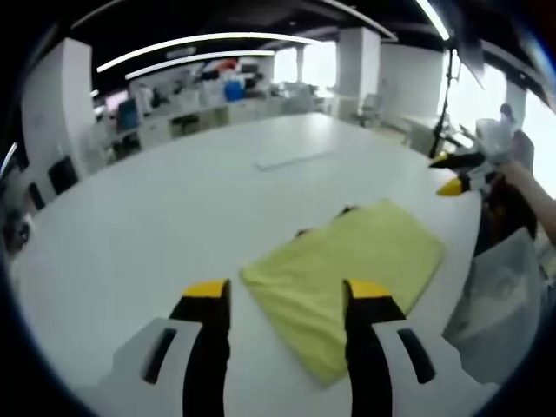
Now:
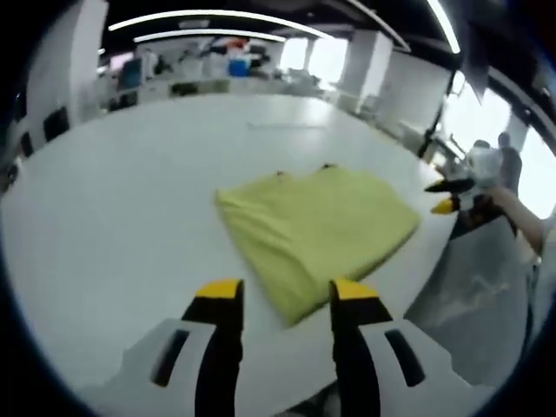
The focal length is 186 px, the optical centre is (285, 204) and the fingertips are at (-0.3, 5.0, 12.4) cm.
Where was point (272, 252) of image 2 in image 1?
[307, 332]
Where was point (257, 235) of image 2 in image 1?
[292, 318]
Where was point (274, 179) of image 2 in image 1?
[296, 241]
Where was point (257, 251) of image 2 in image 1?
[294, 333]
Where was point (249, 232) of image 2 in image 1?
[285, 315]
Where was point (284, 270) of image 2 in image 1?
[320, 348]
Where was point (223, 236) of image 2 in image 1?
[259, 320]
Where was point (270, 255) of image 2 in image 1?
[306, 336]
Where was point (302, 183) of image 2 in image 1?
[324, 236]
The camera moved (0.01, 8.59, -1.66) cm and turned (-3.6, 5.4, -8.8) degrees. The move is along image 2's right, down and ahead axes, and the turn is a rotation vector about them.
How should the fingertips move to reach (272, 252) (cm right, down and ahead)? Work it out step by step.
In image 1: (307, 332)
Lens distortion: too large to triangulate
Depth ≈ 21.0 cm
Right of the camera ≈ -1.5 cm
Down from the camera ≈ 5.6 cm
Offset = (right, down, depth) - fingertips = (-1.5, 5.6, 21.0) - (-0.3, 5.0, 12.4) = (-1.2, 0.6, 8.6) cm
Would closing now pinch that exact spot? no
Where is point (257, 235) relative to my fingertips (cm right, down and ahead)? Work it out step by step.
In image 1: (292, 318)
Lens distortion: too large to triangulate
Depth ≈ 22.1 cm
Right of the camera = (x - centre x) * depth / focal length = (257 - 285) * 22.1 / 186 = -3.3 cm
Down from the camera = (y - centre y) * depth / focal length = (235 - 204) * 22.1 / 186 = 3.7 cm
Offset = (right, down, depth) - fingertips = (-3.3, 3.7, 22.1) - (-0.3, 5.0, 12.4) = (-3.0, -1.3, 9.7) cm
Would closing now pinch that exact spot? no
